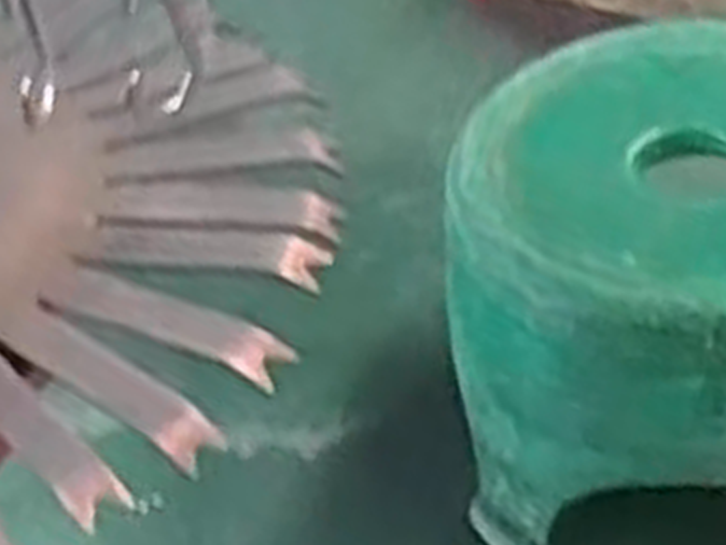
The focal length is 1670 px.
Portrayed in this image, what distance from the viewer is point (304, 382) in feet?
2.816

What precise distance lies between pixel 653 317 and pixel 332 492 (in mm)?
227

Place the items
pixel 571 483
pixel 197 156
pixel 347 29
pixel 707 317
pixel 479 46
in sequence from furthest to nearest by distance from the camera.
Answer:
pixel 347 29, pixel 479 46, pixel 571 483, pixel 707 317, pixel 197 156

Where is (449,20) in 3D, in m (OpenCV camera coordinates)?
(0.053, -0.153, 1.020)

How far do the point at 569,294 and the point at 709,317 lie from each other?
0.057m

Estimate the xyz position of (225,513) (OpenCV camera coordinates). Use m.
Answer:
(-0.065, 0.115, 0.807)

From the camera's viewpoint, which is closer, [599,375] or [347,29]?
[599,375]

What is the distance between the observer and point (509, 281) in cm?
67.4

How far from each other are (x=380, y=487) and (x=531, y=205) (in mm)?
183

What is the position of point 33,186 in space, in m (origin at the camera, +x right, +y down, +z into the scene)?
(-0.069, -0.018, 0.363)

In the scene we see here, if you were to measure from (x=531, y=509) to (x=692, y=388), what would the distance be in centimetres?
12.1

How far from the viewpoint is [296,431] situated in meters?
0.836

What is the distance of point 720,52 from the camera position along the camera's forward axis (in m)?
0.757

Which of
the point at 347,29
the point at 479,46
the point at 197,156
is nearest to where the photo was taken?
the point at 197,156

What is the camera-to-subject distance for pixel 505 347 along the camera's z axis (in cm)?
69.6

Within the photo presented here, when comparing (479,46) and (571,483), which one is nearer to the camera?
(571,483)

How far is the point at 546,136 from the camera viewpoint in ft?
2.382

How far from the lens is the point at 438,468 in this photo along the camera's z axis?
79.6 centimetres

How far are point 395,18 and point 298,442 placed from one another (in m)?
0.338

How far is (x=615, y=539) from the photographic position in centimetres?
75.3

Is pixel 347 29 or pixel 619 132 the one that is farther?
pixel 347 29

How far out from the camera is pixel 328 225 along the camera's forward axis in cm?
35.8

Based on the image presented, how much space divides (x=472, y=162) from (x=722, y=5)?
171 mm
